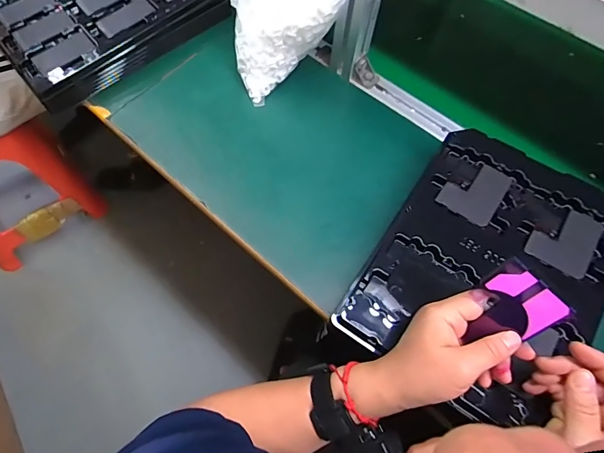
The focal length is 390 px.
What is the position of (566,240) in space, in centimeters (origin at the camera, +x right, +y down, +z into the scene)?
(28.0, 1.4, 44.6)

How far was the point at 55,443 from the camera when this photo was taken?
109.4 centimetres

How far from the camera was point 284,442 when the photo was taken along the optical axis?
1.160 ft

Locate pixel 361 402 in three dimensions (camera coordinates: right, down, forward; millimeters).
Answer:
(49, 149, 337)

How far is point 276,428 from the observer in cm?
35.6

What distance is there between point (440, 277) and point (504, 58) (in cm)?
45.7

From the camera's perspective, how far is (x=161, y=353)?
4.225ft

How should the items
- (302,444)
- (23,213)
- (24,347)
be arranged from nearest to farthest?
(302,444), (24,347), (23,213)

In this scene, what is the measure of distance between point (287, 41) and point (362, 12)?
0.102 metres

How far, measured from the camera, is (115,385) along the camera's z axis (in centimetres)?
122.1

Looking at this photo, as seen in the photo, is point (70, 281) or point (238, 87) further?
point (70, 281)

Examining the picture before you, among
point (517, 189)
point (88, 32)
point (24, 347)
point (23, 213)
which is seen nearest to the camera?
point (517, 189)

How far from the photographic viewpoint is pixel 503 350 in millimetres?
322

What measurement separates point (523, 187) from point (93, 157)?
4.529 feet

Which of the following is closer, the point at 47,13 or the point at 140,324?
the point at 47,13

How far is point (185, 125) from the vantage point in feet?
1.819

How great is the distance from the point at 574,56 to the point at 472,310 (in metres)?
0.445

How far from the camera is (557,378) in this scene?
34.8 centimetres

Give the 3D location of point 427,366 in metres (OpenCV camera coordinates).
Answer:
(0.098, 0.110, 0.321)

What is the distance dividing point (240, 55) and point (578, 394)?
52.6 cm

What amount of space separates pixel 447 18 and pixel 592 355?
61.0 cm

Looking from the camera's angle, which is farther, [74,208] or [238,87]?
[74,208]

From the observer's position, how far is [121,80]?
0.577m
